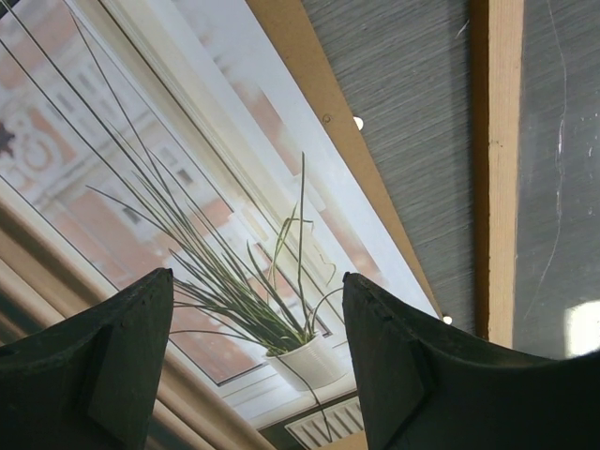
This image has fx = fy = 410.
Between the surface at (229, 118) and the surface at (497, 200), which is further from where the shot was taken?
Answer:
surface at (497, 200)
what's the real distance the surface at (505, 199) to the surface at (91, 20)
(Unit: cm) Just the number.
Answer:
23.9
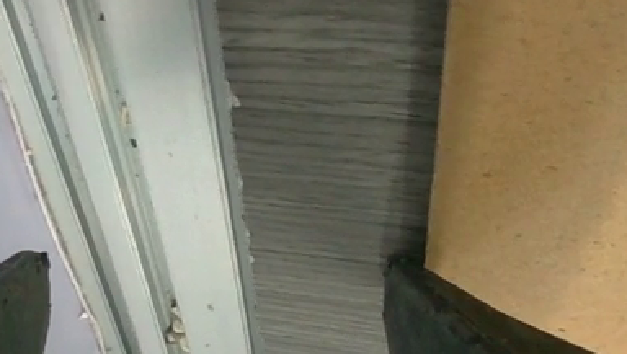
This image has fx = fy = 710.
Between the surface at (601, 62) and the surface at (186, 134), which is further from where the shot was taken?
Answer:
surface at (186, 134)
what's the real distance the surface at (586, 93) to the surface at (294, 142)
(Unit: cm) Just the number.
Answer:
5.1
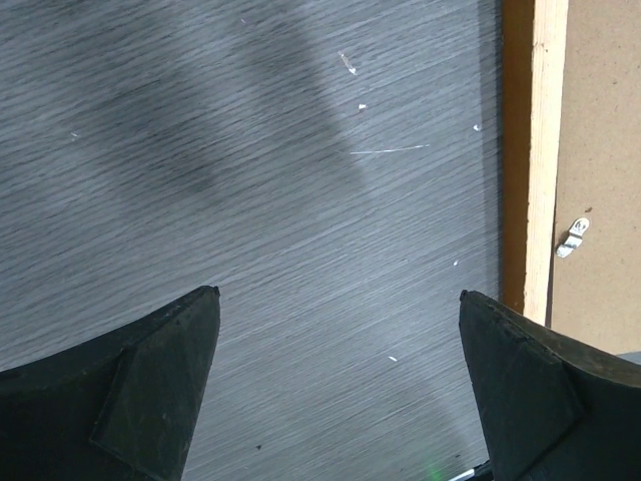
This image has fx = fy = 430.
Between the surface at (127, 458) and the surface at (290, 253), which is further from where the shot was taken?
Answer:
surface at (290, 253)
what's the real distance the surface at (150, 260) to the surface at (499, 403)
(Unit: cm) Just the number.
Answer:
14.3
